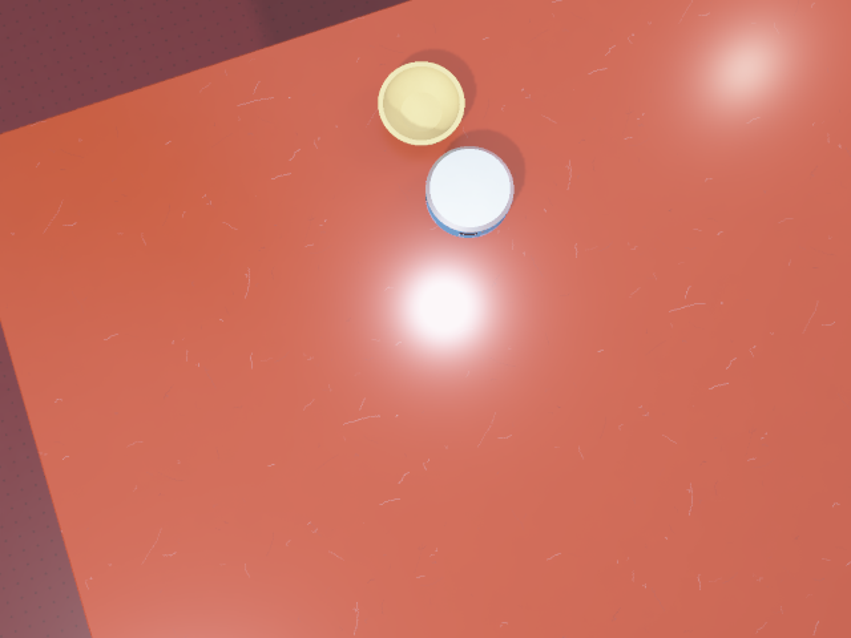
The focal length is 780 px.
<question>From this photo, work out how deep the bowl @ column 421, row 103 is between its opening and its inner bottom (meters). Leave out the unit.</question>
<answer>0.02</answer>
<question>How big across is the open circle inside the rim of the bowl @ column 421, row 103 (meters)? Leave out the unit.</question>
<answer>0.08</answer>
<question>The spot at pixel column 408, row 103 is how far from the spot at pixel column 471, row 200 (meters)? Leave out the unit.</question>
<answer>0.13</answer>
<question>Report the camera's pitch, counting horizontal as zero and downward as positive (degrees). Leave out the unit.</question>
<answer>84</answer>
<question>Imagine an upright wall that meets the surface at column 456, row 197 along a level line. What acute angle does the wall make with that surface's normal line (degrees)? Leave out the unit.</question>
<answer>0</answer>
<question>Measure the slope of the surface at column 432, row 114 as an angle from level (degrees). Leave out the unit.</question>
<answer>1</answer>
